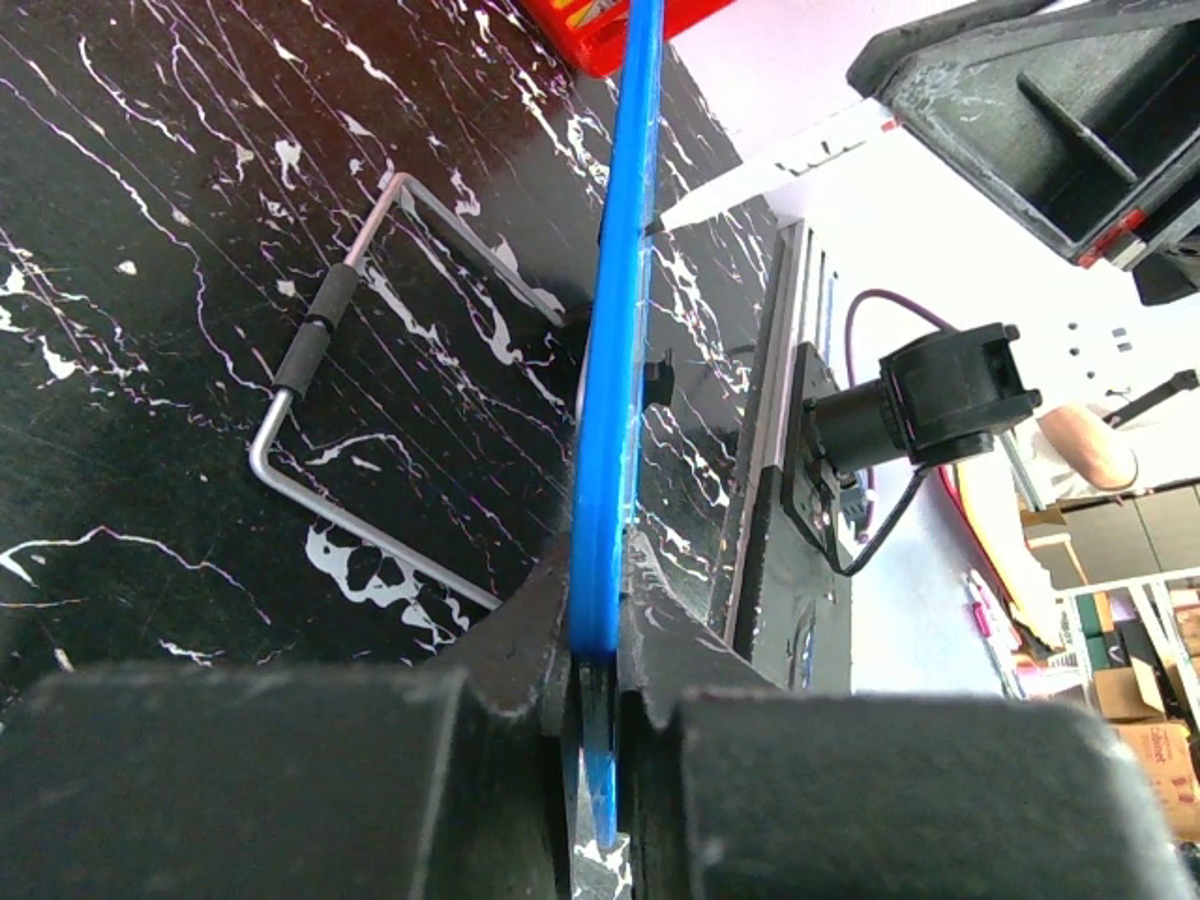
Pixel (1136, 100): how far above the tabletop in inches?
Measured up from the tabletop, pixel (1136, 100) is at 9.1 in.
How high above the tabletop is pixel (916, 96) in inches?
Measured up from the tabletop, pixel (916, 96) is at 7.4 in.
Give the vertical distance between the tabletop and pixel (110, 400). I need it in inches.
Relative to the tabletop, the height of pixel (110, 400) is 0.0 in.
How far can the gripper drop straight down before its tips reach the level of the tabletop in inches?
The fingertips are 4.4 in off the tabletop.
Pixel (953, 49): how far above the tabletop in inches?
Pixel (953, 49) is 7.9 in above the tabletop.
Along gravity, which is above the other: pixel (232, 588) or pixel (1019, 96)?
The one that's higher is pixel (1019, 96).
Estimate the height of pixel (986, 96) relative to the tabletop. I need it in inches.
Pixel (986, 96) is 7.9 in above the tabletop.
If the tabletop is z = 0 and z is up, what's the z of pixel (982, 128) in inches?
Measured up from the tabletop, pixel (982, 128) is at 7.8 in.
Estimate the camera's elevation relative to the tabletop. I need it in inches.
The camera is 8.1 in above the tabletop.
